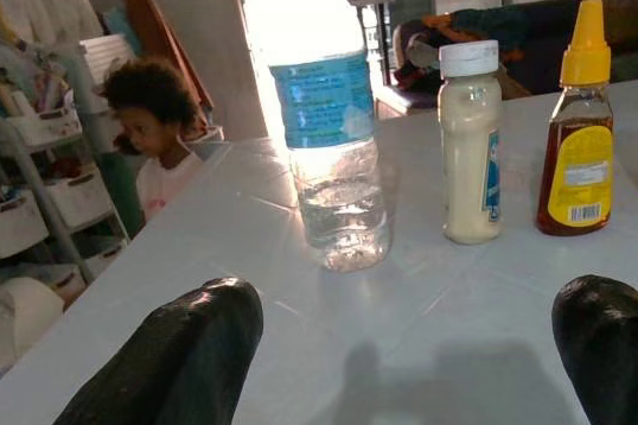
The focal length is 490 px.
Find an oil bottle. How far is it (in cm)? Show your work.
Position in the image: (578, 176)
Edge pixels: (553, 113), (612, 122)
Size in the image = √((612 - 553)² + (122 - 113)²) = 60 px
Physical size ≈ 3.9 cm
Depth = focal length × physical size / size in the image = 490 × 3.9 / 60 = 31.9 cm
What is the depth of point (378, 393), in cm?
24.0
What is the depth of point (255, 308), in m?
0.102
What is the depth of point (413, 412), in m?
0.226
